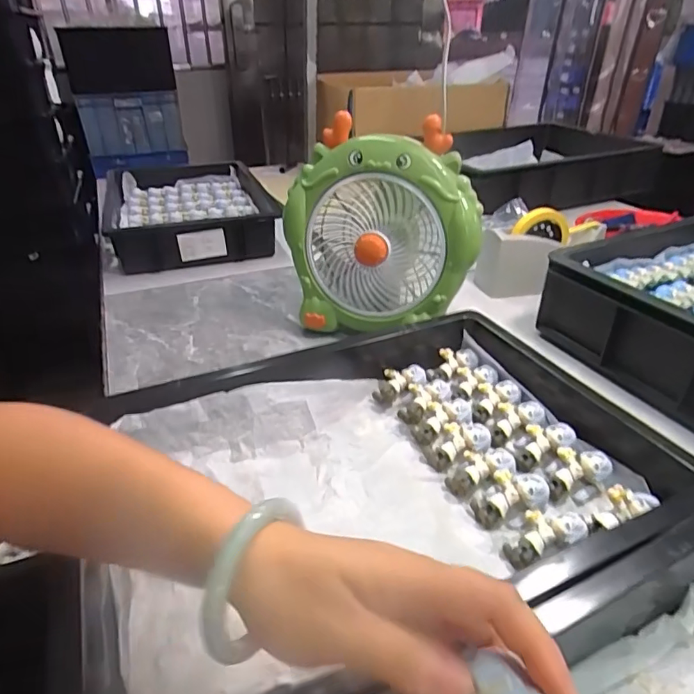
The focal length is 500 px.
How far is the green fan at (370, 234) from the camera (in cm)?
68.7
